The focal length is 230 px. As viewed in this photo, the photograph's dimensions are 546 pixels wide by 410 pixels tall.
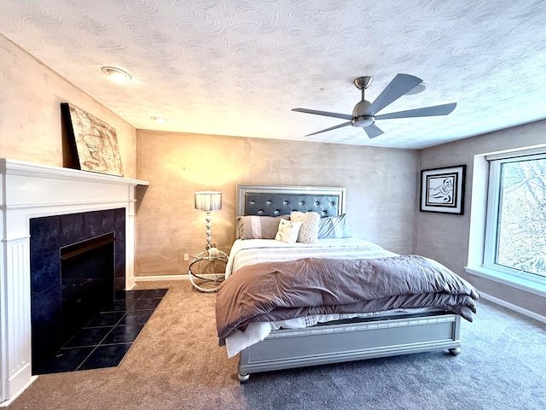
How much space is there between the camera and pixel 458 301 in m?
1.91

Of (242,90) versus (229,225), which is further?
(229,225)

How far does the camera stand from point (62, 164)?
1977 millimetres

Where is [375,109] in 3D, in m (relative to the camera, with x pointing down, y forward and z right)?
(-0.69, 1.64, 0.75)

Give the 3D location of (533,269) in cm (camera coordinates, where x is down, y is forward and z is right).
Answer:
(82, 285, 330)

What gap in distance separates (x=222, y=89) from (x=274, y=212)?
2124 mm

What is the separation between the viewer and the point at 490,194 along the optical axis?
10.8 ft

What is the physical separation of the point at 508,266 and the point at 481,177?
4.27 ft

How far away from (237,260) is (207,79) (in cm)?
178

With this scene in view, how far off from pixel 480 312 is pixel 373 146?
9.29 feet

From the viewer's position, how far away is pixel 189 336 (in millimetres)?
2186

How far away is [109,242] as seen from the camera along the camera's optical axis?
272 cm

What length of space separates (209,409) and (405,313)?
1.64m

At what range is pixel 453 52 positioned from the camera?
57.2 inches

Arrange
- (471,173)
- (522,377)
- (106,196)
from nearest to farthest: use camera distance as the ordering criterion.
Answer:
(522,377) → (106,196) → (471,173)

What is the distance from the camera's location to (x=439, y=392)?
5.24ft

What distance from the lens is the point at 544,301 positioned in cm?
256

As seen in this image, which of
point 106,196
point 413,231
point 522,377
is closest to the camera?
point 522,377

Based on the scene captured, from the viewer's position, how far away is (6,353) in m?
1.43

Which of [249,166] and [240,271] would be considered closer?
[240,271]

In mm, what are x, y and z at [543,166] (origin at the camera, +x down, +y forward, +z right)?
(-478, 2773, 3327)

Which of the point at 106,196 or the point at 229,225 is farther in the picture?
the point at 229,225

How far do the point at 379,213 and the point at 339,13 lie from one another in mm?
3671
